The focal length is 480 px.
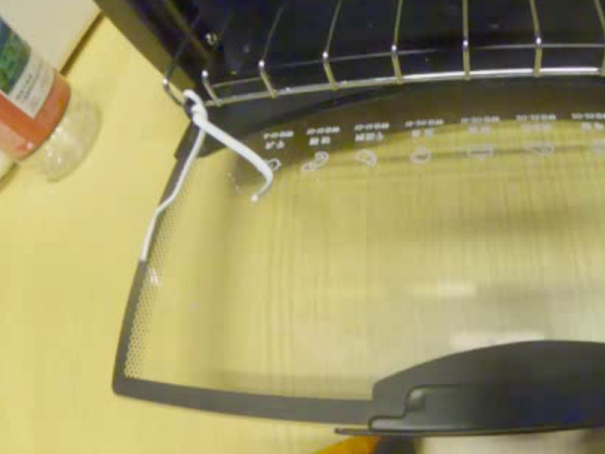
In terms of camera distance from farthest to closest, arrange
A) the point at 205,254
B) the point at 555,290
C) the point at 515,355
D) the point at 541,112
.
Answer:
1. the point at 205,254
2. the point at 541,112
3. the point at 555,290
4. the point at 515,355

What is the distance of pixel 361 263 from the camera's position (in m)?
0.20

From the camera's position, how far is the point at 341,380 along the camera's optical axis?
185mm

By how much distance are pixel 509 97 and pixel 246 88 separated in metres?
0.12

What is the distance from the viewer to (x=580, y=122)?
180 mm

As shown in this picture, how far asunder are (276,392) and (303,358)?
0.02 m

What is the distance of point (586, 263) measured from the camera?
15.9 centimetres

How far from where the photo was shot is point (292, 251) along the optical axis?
213mm

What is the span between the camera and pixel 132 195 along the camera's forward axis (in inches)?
10.82

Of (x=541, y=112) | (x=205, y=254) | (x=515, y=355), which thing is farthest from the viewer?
(x=205, y=254)

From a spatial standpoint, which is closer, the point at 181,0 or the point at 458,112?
the point at 181,0

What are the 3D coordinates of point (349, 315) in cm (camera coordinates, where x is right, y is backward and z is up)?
(1.8, -19.3, -4.1)

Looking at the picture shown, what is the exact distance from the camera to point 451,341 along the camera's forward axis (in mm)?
172

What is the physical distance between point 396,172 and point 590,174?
0.09 m

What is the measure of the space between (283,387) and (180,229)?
0.348 ft

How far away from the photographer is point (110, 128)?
0.31 meters

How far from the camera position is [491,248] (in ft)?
0.58

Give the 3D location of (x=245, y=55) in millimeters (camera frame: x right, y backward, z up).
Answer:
(-34, -216, 90)

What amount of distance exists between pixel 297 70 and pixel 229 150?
67mm

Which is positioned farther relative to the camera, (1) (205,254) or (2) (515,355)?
(1) (205,254)

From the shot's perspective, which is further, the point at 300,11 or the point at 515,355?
the point at 300,11

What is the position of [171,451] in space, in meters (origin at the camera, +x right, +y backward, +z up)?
(-0.079, -0.209, -0.121)

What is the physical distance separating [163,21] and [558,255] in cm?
19.8
